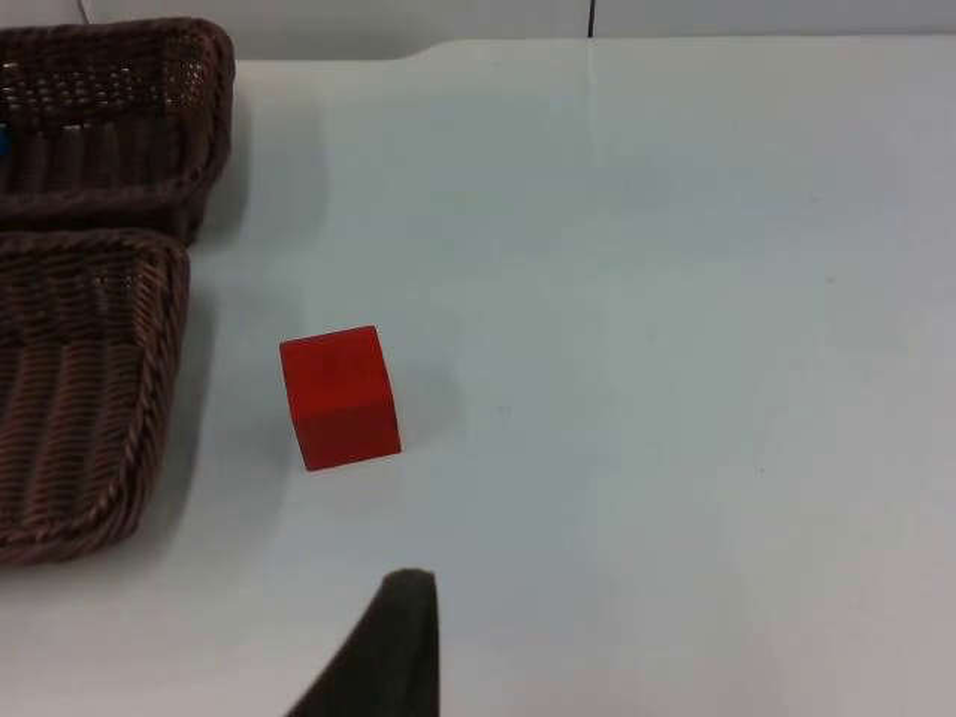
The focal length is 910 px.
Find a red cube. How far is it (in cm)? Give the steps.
Pixel: (341, 396)
Opposite edges: (327, 334), (353, 461)
Apparent size = sqrt((353 - 327)^2 + (461 - 334)^2) = 130 px
Real size ≈ 6.6 cm
Depth = focal length * real size / apparent size = 910 * 6.6 / 130 = 46.2 cm
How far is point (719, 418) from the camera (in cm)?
48.1
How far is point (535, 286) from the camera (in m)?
0.547
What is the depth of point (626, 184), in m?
0.608
